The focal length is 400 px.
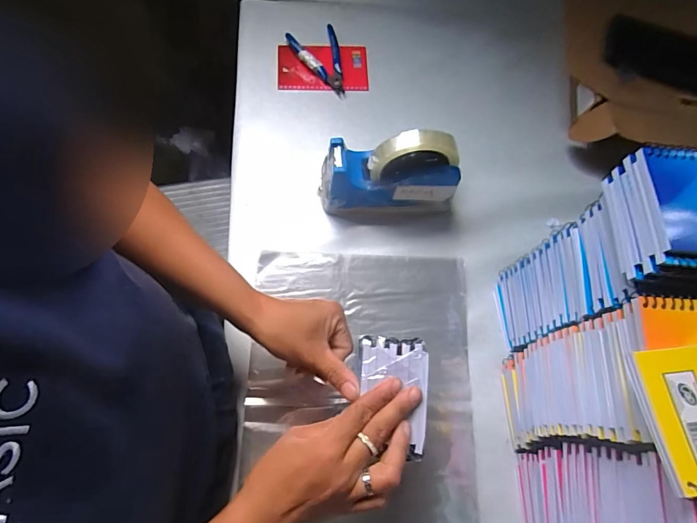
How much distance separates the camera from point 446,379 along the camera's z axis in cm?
45.7

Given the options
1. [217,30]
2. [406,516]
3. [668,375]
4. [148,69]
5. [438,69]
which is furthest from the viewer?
[148,69]

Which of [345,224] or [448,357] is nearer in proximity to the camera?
[448,357]

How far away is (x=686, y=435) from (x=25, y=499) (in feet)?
1.123

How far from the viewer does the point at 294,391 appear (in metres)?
0.448

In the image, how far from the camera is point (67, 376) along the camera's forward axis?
180mm

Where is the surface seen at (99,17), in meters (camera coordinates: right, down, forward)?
(-0.585, -0.571, 0.935)

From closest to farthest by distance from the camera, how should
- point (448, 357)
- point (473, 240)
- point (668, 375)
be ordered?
point (668, 375)
point (448, 357)
point (473, 240)

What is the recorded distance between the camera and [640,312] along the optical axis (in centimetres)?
26.8

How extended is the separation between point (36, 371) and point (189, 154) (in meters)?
0.968

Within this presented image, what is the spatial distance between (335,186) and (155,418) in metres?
0.317

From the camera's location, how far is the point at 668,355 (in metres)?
0.248

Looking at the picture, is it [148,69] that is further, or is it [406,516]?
[148,69]

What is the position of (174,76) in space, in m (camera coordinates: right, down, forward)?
(-0.461, -0.489, 1.056)

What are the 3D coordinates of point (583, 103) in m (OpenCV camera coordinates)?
(0.310, -0.207, 0.545)

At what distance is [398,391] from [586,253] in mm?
203

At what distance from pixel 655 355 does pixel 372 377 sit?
19.0 cm

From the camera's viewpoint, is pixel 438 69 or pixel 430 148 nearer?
pixel 430 148

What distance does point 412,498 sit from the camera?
413 mm

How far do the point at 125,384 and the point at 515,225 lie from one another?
48.0cm

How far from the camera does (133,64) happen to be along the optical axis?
1.041 m

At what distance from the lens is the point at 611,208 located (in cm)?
32.3

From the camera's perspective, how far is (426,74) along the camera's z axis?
1.908 feet
